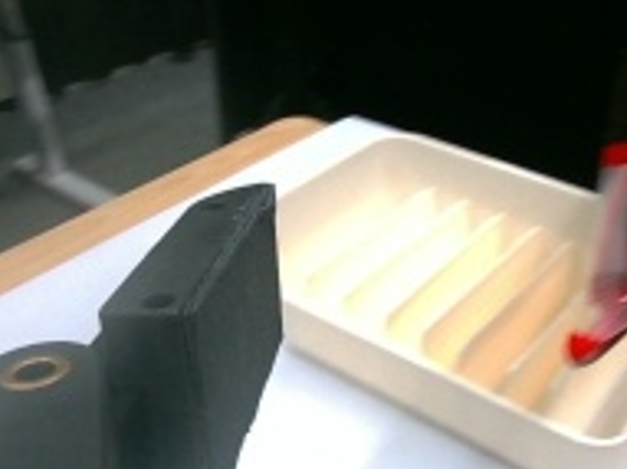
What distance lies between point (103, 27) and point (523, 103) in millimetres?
1900

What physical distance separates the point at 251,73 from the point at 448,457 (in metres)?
1.411

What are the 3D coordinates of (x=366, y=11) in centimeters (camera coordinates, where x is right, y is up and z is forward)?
(10.5, 42.2, 137.4)

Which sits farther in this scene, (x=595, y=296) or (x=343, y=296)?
(x=343, y=296)

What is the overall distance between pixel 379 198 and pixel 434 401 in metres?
0.167

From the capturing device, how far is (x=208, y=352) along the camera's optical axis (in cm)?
8.2

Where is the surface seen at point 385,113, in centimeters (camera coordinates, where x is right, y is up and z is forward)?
(14.9, 24.1, 143.2)

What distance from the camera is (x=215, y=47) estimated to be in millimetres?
1654

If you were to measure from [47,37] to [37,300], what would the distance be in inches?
87.36

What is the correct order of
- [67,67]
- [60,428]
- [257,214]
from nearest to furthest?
[60,428]
[257,214]
[67,67]

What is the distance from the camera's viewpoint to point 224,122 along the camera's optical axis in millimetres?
1722

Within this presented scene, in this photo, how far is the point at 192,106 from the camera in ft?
8.209

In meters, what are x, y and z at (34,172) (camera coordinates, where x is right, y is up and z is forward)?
(-0.731, 0.163, 2.061)

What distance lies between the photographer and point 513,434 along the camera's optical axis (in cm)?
33.0

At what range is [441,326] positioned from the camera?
0.370m

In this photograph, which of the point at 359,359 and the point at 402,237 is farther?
the point at 402,237

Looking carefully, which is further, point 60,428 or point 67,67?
point 67,67

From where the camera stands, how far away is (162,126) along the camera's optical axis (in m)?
2.369

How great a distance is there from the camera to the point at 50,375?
0.251 ft

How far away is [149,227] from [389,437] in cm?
27.9

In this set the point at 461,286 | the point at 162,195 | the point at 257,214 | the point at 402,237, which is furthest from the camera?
the point at 162,195

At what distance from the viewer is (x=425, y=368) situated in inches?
13.78

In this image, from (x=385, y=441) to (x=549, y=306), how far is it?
123 millimetres
